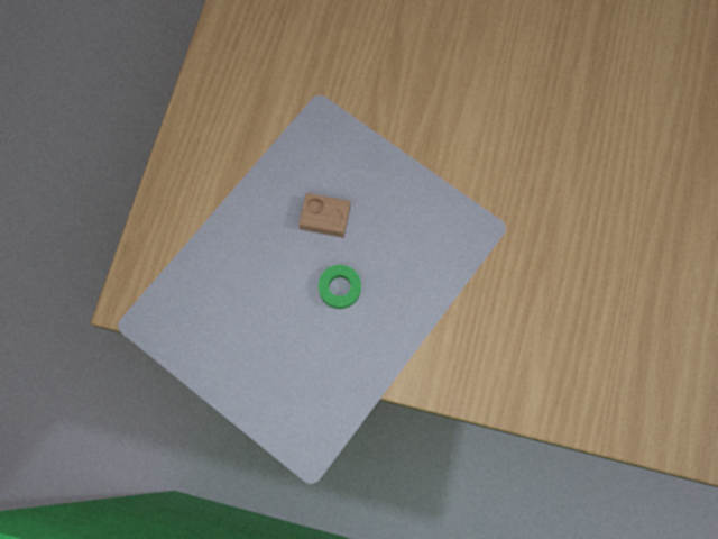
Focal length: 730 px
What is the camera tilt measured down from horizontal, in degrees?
75 deg
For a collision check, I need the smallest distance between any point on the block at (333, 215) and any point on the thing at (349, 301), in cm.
4.7 cm
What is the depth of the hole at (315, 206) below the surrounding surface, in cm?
1.0 cm
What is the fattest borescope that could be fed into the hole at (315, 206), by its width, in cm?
2.5 cm
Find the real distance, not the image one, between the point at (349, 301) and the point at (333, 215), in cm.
13.3 cm
